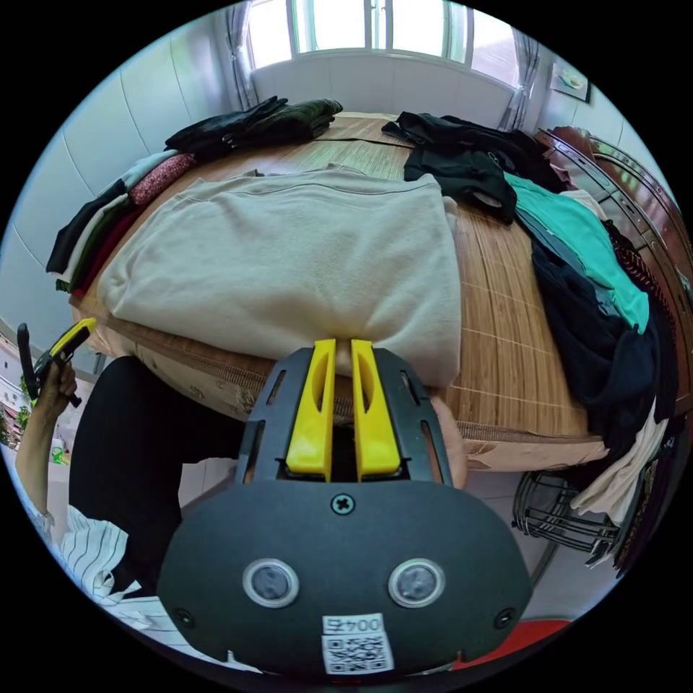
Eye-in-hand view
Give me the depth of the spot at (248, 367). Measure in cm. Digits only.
19.6
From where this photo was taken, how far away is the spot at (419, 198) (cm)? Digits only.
23.8
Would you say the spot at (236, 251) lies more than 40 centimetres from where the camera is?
No
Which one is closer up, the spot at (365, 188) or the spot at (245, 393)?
spot at (245, 393)
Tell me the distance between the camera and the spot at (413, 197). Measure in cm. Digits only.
24.3
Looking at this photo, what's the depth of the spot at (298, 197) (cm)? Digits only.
26.6
